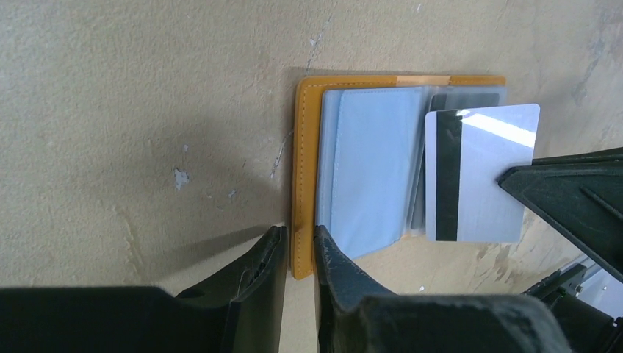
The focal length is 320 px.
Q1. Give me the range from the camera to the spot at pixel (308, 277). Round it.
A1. 18 cm

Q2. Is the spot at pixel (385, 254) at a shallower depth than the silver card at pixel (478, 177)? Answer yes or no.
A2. no

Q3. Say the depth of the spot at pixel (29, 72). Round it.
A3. 9 cm

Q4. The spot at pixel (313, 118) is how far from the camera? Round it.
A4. 14 cm

